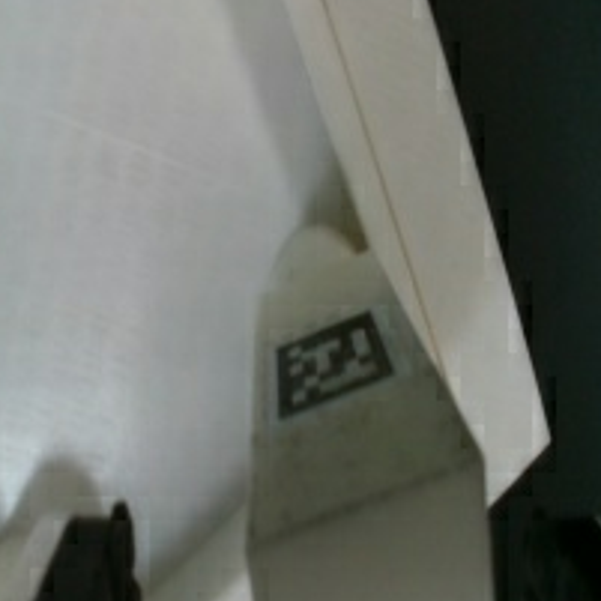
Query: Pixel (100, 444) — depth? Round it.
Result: 15 cm
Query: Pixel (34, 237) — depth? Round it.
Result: 14 cm
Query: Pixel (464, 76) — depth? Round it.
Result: 14 cm
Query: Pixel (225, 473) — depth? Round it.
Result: 16 cm
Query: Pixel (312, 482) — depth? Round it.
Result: 7 cm
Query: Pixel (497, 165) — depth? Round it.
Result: 15 cm
